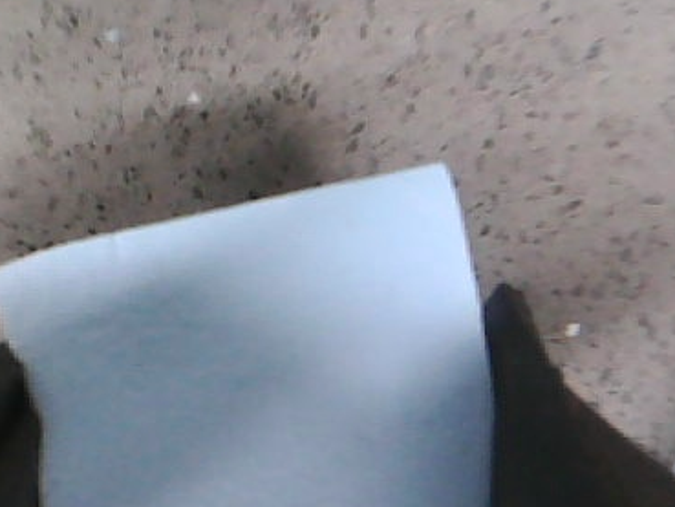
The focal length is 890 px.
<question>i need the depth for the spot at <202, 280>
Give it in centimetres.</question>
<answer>10.6</answer>
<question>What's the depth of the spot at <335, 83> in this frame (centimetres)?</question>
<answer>19.6</answer>
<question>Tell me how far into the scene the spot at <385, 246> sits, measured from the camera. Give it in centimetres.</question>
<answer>11.0</answer>
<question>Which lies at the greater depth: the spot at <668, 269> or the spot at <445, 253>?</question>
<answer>spot at <668, 269></answer>
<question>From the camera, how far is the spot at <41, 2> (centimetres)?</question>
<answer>18.5</answer>
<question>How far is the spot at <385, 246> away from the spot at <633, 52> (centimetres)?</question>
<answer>12.2</answer>
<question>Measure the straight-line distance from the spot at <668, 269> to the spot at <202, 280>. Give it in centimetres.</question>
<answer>13.7</answer>
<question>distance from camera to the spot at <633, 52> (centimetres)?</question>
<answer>20.6</answer>
